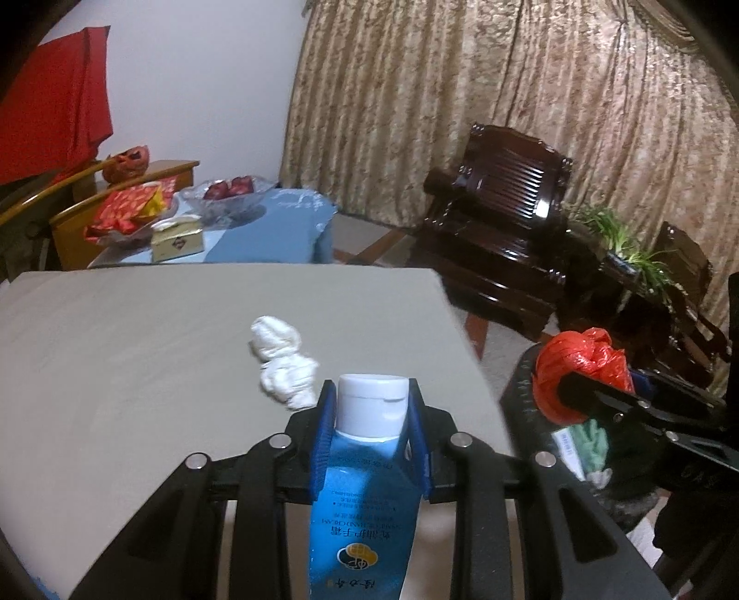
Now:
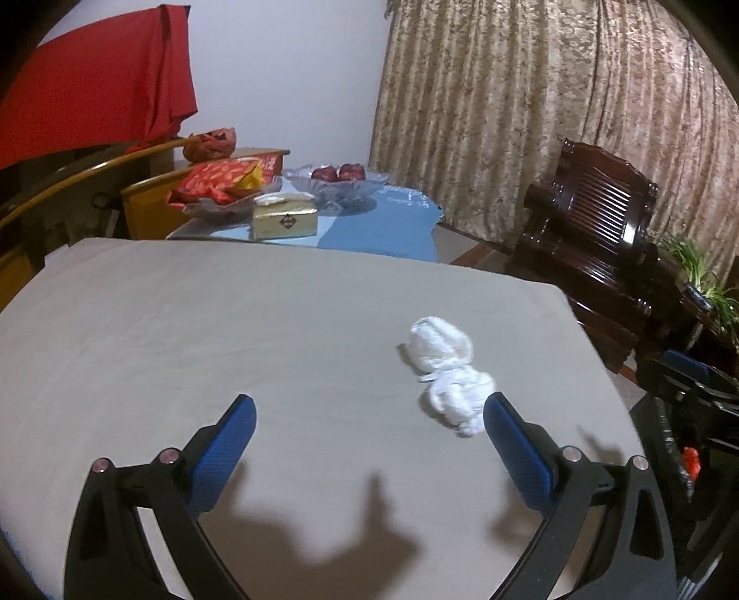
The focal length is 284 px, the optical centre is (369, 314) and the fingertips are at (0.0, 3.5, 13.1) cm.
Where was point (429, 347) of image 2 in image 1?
[263, 341]
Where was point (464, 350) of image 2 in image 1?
[293, 341]
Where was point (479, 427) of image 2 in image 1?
[302, 402]
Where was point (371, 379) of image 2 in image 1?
[224, 370]
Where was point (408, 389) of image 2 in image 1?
[251, 375]
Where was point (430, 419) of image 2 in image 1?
[266, 398]
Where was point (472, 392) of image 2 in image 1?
[291, 373]
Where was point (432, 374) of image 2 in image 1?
[269, 362]
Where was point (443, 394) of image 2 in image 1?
[271, 377]
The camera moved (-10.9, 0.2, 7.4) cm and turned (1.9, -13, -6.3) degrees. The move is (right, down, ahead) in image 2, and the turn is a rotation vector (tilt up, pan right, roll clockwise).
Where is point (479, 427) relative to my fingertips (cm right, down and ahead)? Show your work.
In image 1: (302, 402)
Lens distortion: too large to triangulate
Estimated depth ≈ 21.9 cm
Right of the camera ≈ 9.6 cm
Down from the camera ≈ 9.8 cm
Offset = (right, down, depth) - fingertips = (9.6, 9.8, 21.9) - (0.0, 3.5, 13.1) = (9.6, 6.3, 8.8) cm
Would closing now pinch that exact spot? no
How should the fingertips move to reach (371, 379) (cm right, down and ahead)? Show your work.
In image 1: (224, 370)
Lens distortion: too large to triangulate
Estimated depth ≈ 26.6 cm
Right of the camera = (x - centre x) × depth / focal length = (371 - 369) × 26.6 / 284 = 0.2 cm
Down from the camera = (y - centre y) × depth / focal length = (379 - 314) × 26.6 / 284 = 6.1 cm
Offset = (right, down, depth) - fingertips = (0.2, 6.1, 26.6) - (0.0, 3.5, 13.1) = (0.2, 2.6, 13.5) cm
Would closing now pinch that exact spot? no
